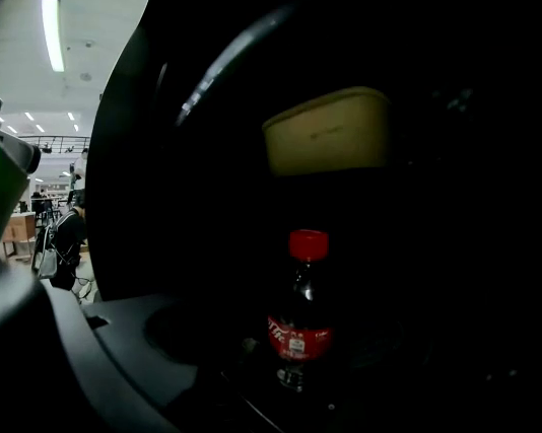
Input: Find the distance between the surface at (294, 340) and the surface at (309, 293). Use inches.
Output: 1.3 inches
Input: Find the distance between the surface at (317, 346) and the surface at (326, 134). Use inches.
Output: 5.3 inches
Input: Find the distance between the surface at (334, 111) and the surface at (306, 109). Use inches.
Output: 0.8 inches
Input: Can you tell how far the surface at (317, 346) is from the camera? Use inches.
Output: 3.1 inches
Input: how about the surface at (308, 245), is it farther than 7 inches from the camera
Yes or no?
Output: no
